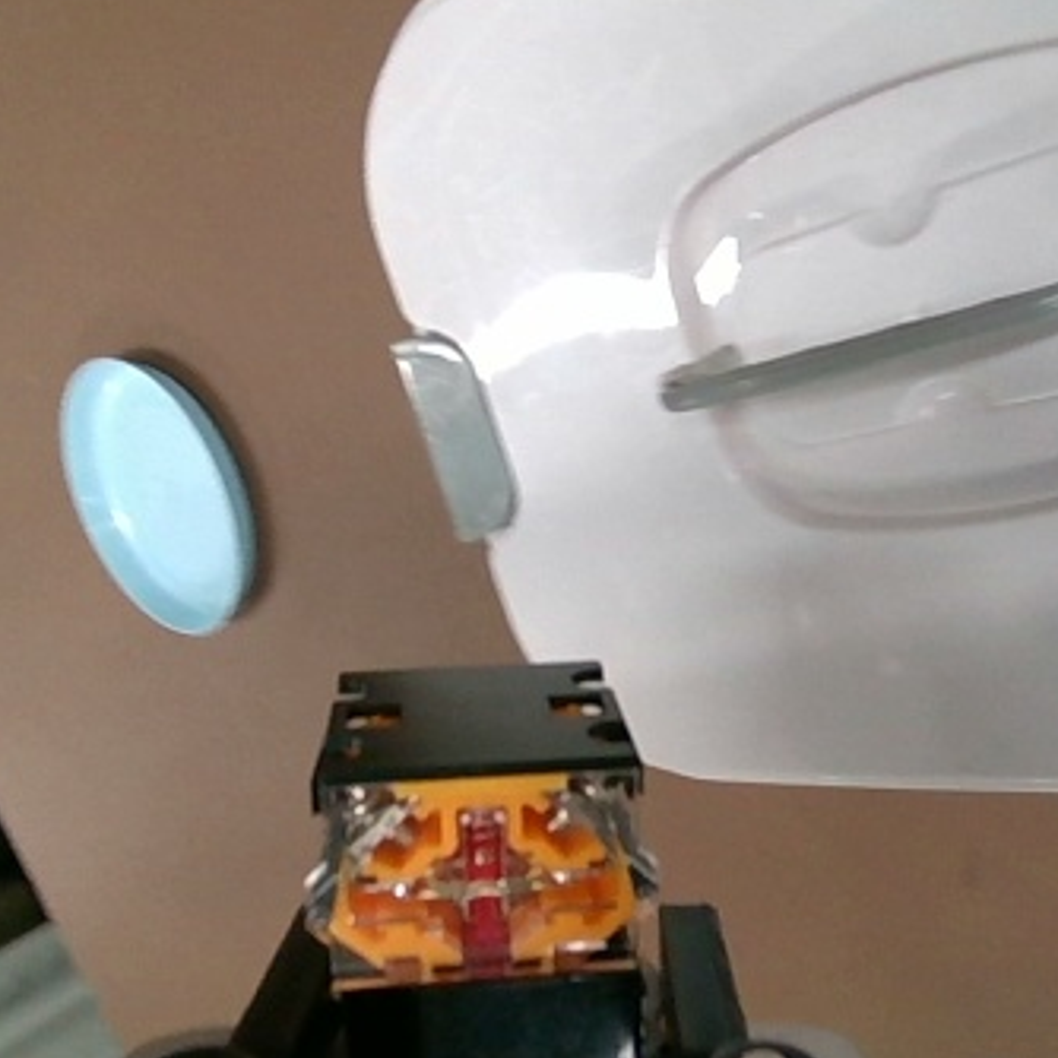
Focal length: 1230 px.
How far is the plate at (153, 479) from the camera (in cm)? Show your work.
Physical size ≈ 18.4 cm
Edges: (94, 362), (224, 623)
Size in pixels = √((224 - 94)² + (623 - 362)²) = 292 px
Distance = focal length · physical size / size in pixels = 1230 · 18.4 / 292 = 77.5 cm
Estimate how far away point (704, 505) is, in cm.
32.7
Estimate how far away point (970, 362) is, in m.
0.27
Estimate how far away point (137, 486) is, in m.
0.81
